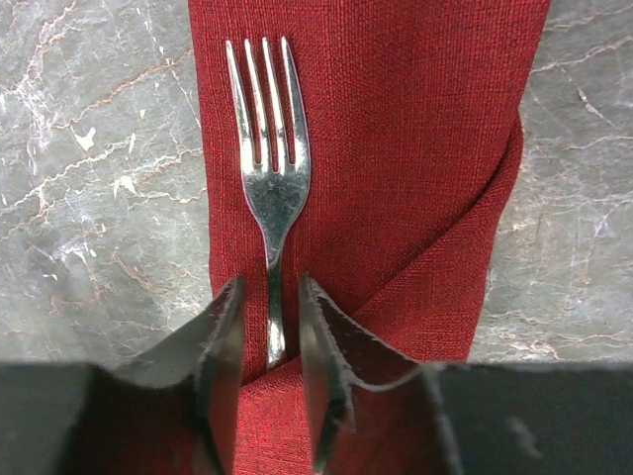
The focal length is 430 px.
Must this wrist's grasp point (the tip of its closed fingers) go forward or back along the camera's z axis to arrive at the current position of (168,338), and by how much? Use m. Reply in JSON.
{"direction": "back", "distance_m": 0.059}

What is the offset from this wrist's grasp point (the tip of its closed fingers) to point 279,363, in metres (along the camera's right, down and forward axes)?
(0.002, 0.028, 0.003)

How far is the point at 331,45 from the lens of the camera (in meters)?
0.116

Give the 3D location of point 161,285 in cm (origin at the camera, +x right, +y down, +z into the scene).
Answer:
(-6.9, 2.1, 18.3)

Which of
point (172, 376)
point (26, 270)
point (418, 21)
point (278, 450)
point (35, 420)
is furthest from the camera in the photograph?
point (26, 270)

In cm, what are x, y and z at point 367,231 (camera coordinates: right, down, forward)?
(1.5, -0.2, 13.3)

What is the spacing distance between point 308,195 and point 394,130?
0.104 feet

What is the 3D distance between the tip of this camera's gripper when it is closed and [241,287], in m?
0.015

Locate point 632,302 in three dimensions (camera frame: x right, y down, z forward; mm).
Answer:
(95, 20, 138)

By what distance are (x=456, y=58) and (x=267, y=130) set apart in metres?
0.055

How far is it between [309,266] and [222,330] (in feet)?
0.169

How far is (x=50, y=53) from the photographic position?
159 mm

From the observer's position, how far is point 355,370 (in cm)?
7.4

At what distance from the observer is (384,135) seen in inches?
4.86

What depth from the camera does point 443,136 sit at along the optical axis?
0.390ft

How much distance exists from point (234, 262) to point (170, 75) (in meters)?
0.072

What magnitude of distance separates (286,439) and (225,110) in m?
0.119

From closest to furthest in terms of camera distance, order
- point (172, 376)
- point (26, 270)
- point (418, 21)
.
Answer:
point (172, 376) → point (418, 21) → point (26, 270)

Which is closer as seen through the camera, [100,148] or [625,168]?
[625,168]

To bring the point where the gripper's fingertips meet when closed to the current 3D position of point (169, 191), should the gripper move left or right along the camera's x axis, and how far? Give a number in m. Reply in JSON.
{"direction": "left", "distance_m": 0.043}

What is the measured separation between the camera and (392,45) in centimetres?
11.4

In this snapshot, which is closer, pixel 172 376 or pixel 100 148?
pixel 172 376

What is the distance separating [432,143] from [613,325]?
3.30 inches

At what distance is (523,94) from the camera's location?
12.7 cm

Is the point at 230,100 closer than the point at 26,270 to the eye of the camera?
Yes

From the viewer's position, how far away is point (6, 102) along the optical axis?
0.172m

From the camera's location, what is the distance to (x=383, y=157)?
0.126 m
